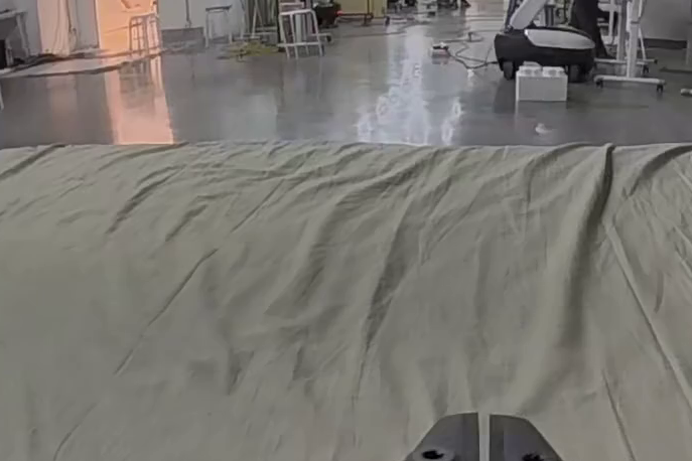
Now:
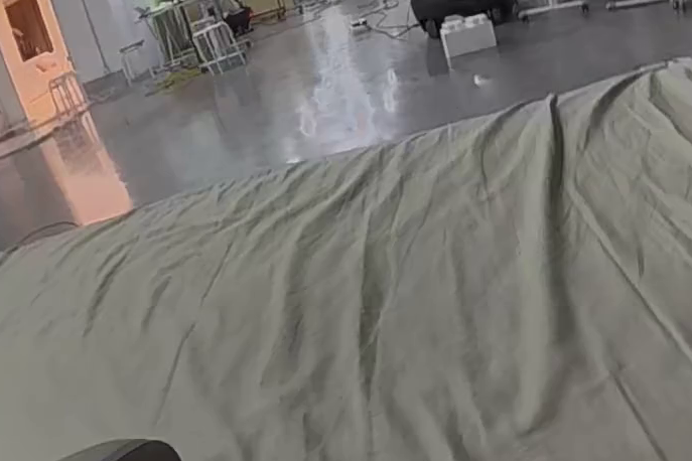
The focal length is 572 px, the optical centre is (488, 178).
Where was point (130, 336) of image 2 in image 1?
[152, 243]
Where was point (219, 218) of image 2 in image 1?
[266, 169]
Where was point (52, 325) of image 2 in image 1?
[79, 216]
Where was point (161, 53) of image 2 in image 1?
[244, 23]
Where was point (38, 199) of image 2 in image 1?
[87, 122]
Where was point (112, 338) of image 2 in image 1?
[134, 241]
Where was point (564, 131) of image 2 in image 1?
[614, 175]
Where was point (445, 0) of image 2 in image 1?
[528, 45]
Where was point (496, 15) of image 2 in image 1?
[573, 72]
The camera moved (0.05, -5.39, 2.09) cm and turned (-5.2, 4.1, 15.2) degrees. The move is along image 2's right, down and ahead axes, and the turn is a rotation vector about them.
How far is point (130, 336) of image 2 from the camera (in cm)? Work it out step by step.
Match in image 1: (152, 243)
Lens distortion: too large to triangulate
Estimated depth ≈ 58.8 cm
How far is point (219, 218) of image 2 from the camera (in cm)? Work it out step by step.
Match in image 1: (266, 169)
Lens distortion: too large to triangulate
Estimated depth ≈ 83.3 cm
